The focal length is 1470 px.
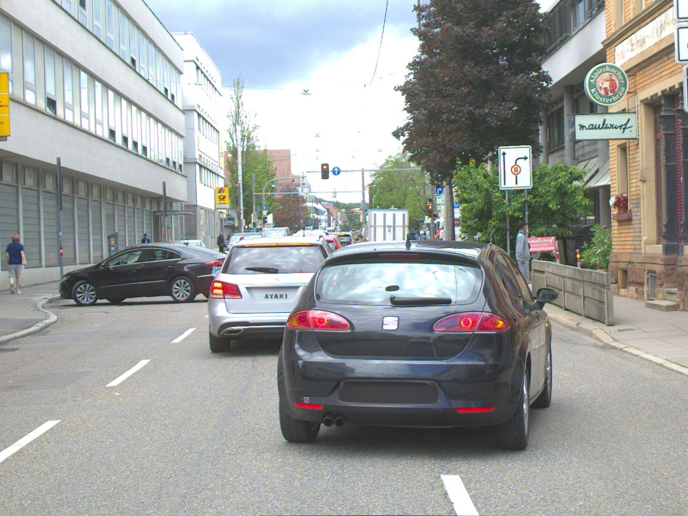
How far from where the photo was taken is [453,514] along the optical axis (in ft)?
26.4

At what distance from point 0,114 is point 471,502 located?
102 ft

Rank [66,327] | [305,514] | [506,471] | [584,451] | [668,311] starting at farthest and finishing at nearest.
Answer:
[66,327] → [668,311] → [584,451] → [506,471] → [305,514]

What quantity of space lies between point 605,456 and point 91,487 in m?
3.53

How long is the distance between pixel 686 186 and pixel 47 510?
18.8 m

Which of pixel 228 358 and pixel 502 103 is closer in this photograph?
pixel 228 358

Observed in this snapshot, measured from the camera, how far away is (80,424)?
40.2 feet

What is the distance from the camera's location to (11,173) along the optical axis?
44974 mm

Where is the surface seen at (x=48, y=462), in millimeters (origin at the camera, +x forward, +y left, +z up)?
(10318, 2066, -1414)

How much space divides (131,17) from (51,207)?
683 inches

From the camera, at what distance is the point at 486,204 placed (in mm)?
40795

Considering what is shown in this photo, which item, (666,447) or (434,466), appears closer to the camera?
(434,466)

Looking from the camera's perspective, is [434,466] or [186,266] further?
[186,266]

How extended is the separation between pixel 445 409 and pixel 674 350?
986 centimetres

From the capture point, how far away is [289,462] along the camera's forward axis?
9851 millimetres

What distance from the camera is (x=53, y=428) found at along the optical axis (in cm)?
1209

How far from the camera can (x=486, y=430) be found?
9.40 m

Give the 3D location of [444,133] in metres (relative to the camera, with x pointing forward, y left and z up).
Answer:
(58.98, -4.05, 4.94)

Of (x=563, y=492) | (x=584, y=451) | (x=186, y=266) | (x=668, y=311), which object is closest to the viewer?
(x=563, y=492)

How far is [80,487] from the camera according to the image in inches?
358

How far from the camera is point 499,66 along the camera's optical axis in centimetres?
4871

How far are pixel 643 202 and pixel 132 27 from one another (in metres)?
41.8

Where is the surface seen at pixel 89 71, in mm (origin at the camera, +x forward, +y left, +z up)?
(54951, 9475, 6905)
